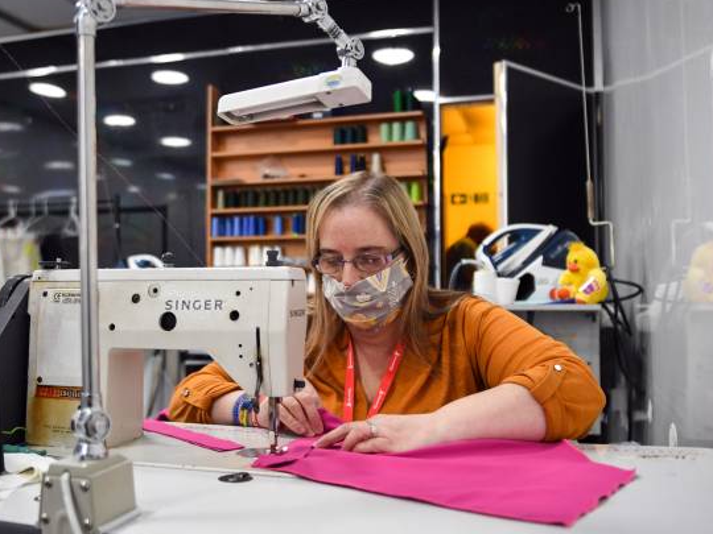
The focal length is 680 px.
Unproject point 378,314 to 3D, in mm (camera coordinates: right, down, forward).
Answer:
(44, 100, 1433)

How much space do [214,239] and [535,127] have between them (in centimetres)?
225

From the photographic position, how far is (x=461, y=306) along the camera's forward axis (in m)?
1.53

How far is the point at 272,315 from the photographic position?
115cm

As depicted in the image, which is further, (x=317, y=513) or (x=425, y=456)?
(x=425, y=456)

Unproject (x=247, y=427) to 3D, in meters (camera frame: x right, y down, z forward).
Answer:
(-0.22, 0.33, 1.38)

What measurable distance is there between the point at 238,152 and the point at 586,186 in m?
2.33

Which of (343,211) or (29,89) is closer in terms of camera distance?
(343,211)

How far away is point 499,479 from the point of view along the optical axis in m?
0.92

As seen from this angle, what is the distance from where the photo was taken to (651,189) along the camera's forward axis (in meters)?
2.32

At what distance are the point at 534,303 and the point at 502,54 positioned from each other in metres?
2.37

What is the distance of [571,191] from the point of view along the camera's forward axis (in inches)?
152

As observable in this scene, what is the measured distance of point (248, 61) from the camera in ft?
16.2

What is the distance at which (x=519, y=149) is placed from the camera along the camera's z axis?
3699mm

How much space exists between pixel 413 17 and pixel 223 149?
162 cm

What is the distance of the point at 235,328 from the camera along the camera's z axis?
45.6 inches

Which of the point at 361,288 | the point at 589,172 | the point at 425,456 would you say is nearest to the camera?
the point at 425,456

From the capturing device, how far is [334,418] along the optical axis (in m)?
1.32

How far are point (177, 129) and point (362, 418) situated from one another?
410cm

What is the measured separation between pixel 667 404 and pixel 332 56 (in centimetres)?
342

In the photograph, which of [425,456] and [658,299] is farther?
[658,299]

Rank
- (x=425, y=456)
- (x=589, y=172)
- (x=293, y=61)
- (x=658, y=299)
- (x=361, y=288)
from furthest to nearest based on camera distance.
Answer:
(x=293, y=61) → (x=589, y=172) → (x=658, y=299) → (x=361, y=288) → (x=425, y=456)

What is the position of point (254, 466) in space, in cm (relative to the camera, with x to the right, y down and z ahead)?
(-16, 31, 105)
